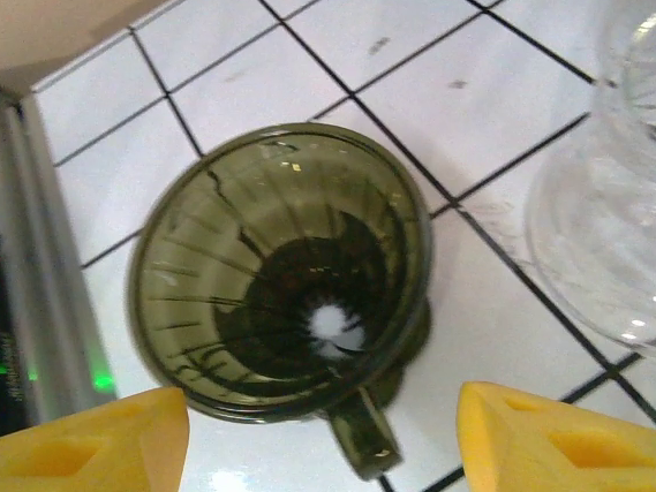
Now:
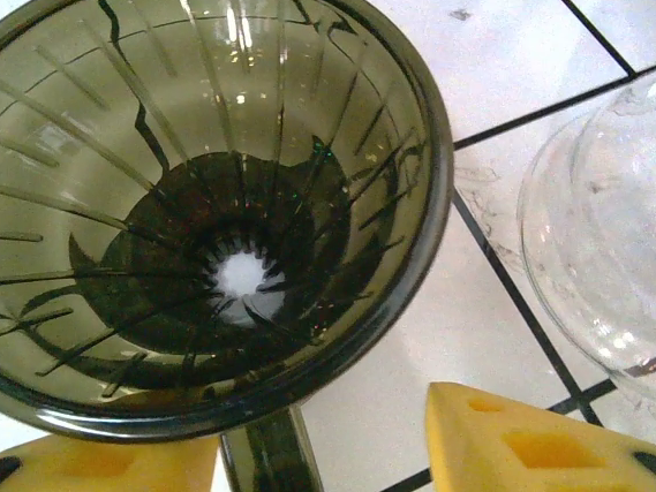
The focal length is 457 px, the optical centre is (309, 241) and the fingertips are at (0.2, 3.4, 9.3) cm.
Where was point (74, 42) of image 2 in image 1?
[196, 199]
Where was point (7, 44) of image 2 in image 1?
[163, 212]
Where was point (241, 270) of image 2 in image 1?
[327, 318]
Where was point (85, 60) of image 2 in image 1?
[203, 207]
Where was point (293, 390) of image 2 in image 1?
[362, 379]
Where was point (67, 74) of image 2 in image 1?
[194, 219]
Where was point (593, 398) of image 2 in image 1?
[623, 367]
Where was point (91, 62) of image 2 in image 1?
[206, 208]
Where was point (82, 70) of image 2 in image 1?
[202, 214]
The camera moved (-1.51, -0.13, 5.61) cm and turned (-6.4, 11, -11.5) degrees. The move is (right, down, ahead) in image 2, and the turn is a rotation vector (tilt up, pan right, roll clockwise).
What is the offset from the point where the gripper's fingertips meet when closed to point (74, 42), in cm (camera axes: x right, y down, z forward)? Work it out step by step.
Match in image 1: (196, 199)
Lens distortion: small
Without the rotation = (196, 199) rotated by (6.4, -11, 11.5) degrees = (111, 109)
Shift in y = 109 - 42 = 67 px
Pixels from centre = 109 - 241 = -132 px
Depth = (focal length * move down - pixels from centre * move ahead) / shift = (457 * (-0.13) - (-132) * 5.61) / 67 = (-59.41 - (-740.52)) / 67 = 681.11 / 67 = 10.2 cm
Right of the camera = (x - centre x) * depth / focal length = (74 - 309) * 10.2 / 457 = -5.2 cm
Down from the camera = (y - centre y) * depth / focal length = (42 - 241) * 10.2 / 457 = -4.4 cm
From the fingertips = (right, down, depth) - fingertips = (-5.2, -4.4, 10.2) - (0.2, 3.4, 9.3) = (-5.4, -7.8, 0.9) cm
If I closed now, would that point be between the fingertips? no
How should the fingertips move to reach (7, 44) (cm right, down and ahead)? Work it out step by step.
Match in image 1: (163, 212)
Lens distortion: small
Without the rotation = (163, 212) rotated by (6.4, -11, 11.5) degrees = (71, 114)
Shift in y = 114 - 44 = 70 px
Pixels from centre = 114 - 241 = -127 px
Depth = (focal length * move down - pixels from centre * move ahead) / shift = (457 * (-0.13) - (-127) * 5.61) / 70 = (-59.41 - (-712.47)) / 70 = 653.06 / 70 = 9.3 cm
Right of the camera ≈ -6.3 cm
Down from the camera ≈ -4.1 cm
From the fingertips = (right, down, depth) - fingertips = (-6.3, -4.1, 9.3) - (0.2, 3.4, 9.3) = (-6.5, -7.5, 0.0) cm
If I closed now, would that point be between the fingertips? no
